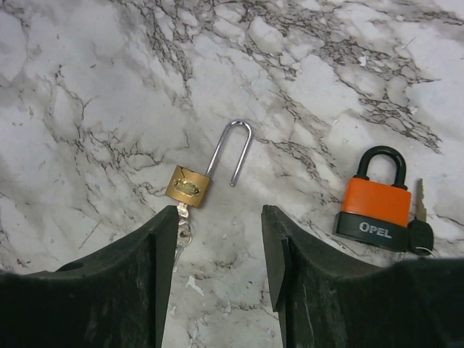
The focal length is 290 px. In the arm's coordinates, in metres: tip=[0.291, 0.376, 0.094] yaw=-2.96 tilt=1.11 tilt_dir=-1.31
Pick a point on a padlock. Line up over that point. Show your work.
Padlock: pixel (373, 217)
Going straight down, the gripper lands at: (239, 220)
Error right in the picture ≈ 0.091 m
Error up in the picture ≈ -0.002 m
Picture right, in the arm's axes = (cos(yaw), sin(yaw)) = (cos(-2.96), sin(-2.96)) = (-0.984, -0.181)
Picture up, in the arm's axes = (-sin(yaw), cos(yaw)) = (0.181, -0.984)
Move = error right × picture right + error up × picture up = 0.091 × (-0.984, -0.181) + (-0.002) × (0.181, -0.984) = (-0.090, -0.015) m
Target = tip + move = (0.291, 0.376) + (-0.090, -0.015) = (0.201, 0.361) m
Length of the move = √((-0.090)² + (-0.015)²) = 0.091 m
Lined up before the move (within 0.02 m)? 0.091 ≥ 0.02, so no
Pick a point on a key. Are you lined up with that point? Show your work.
Key: pixel (421, 232)
Going straight down, the gripper lands at: (239, 220)
Error right in the picture ≈ 0.126 m
Error up in the picture ≈ -0.012 m
Picture right, in the arm's axes = (cos(yaw), sin(yaw)) = (cos(-2.96), sin(-2.96)) = (-0.984, -0.181)
Picture up, in the arm's axes = (-sin(yaw), cos(yaw)) = (0.181, -0.984)
Move = error right × picture right + error up × picture up = 0.126 × (-0.984, -0.181) + (-0.012) × (0.181, -0.984) = (-0.126, -0.011) m
Target = tip + move = (0.291, 0.376) + (-0.126, -0.011) = (0.165, 0.365) m
Length of the move = √((-0.126)² + (-0.011)²) = 0.126 m
Lined up (within 0.02 m)? 0.126 ≥ 0.02, so no
